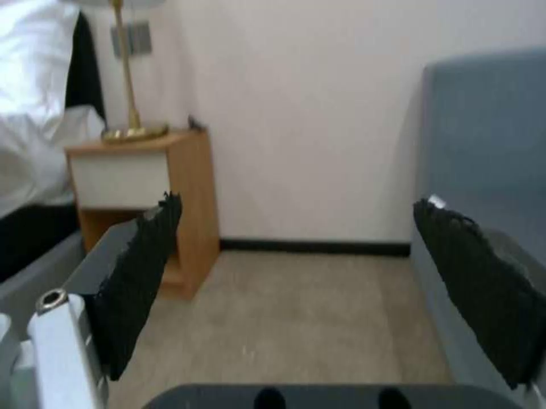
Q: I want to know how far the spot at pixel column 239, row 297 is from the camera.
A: 101.5cm
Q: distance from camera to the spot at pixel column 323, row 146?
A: 111.1cm
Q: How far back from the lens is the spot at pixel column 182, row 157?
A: 96.4cm
